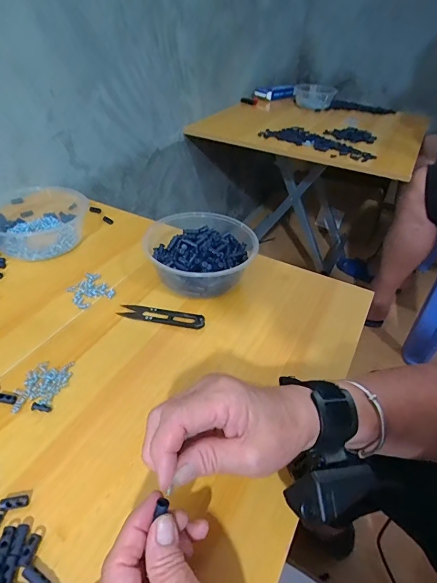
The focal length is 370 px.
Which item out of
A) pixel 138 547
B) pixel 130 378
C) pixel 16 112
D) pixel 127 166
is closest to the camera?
pixel 138 547

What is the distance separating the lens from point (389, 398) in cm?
29.6

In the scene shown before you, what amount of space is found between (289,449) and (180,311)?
22.8 centimetres

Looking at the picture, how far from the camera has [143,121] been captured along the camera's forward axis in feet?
2.567

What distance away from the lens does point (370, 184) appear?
105.9cm

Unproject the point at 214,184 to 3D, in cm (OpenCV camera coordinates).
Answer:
(-1.1, -32.0, 111.2)

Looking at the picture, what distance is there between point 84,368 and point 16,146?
0.407 m

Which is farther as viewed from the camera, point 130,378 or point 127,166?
point 127,166

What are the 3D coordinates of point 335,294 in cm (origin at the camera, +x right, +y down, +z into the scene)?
(14.7, 0.3, 46.9)

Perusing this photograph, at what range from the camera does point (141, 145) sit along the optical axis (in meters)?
0.807

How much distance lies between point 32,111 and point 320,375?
22.23 inches

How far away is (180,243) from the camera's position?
480mm

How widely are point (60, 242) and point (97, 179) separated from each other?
0.279 meters

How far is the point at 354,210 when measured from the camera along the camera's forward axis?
1195 millimetres

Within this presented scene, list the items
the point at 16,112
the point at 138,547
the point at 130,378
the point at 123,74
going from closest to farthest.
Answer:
1. the point at 138,547
2. the point at 130,378
3. the point at 16,112
4. the point at 123,74

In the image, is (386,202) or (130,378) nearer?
(130,378)

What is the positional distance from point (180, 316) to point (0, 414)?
19.5cm

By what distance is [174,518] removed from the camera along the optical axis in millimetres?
222

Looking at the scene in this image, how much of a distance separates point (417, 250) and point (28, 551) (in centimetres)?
86.6

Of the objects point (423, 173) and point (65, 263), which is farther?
point (423, 173)

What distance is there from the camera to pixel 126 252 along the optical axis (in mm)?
519

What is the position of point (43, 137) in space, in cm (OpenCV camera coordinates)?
(-28.4, -24.9, 60.6)

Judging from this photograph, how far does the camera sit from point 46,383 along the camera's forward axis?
345mm
